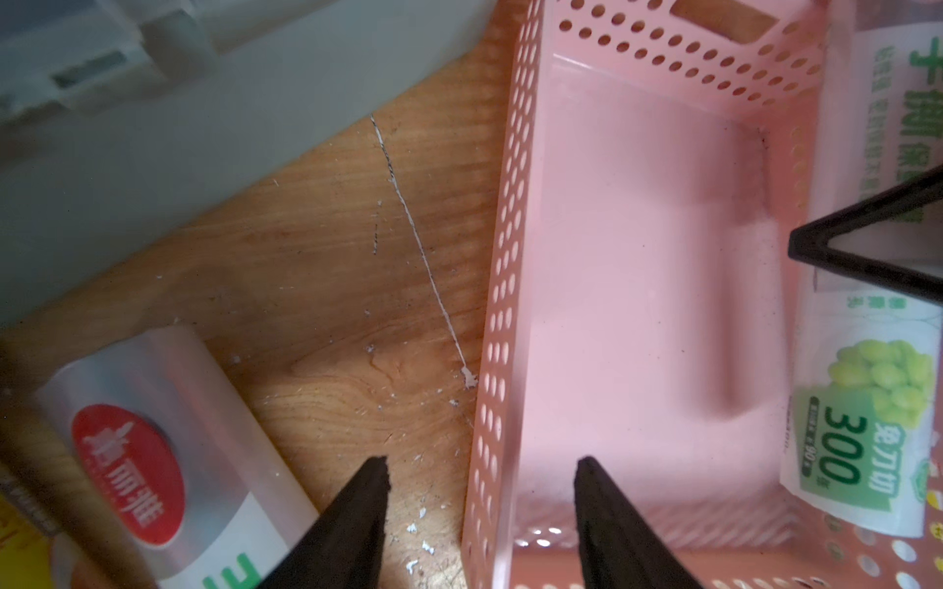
Operator: In the tool frame, what's the up-or-down component of the offset to the pink basket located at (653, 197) from the tool axis? I need it in mm.
Robot: 34 millimetres up.
Operator: Is the pink basket sitting left or right of the fingertips?
Robot: Right.
Operator: How far does the arm still need to advance before the fingertips are even with the pink basket? I need it in mm.
Robot: 174 millimetres.
